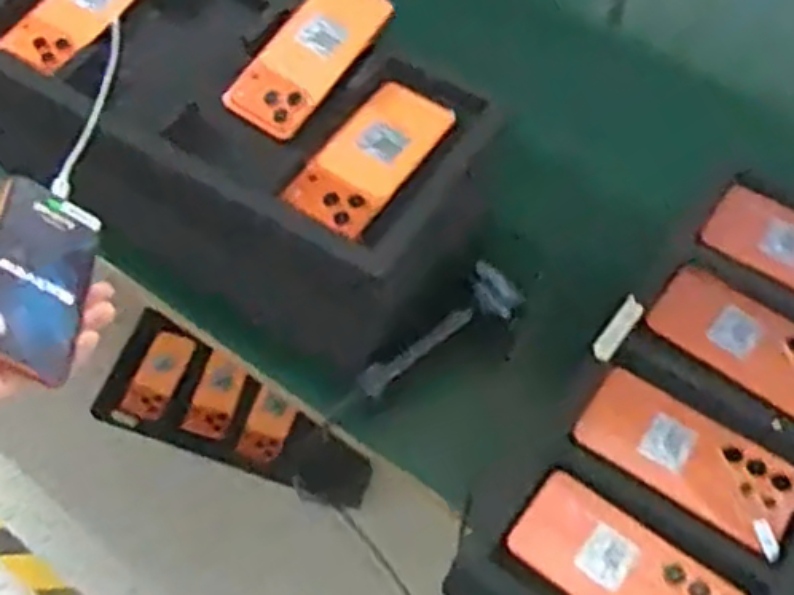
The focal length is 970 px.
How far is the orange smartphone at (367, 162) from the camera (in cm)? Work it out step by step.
Edge pixels: (423, 95), (315, 221)
Actual size parallel to the image plane ~ 14.0 cm
Size in the image = sqrt((423 - 315)**2 + (221 - 95)**2) = 166 px
Distance from the camera = focal length * actual size / size in the image = 970 * 14.0 / 166 = 81.8 cm
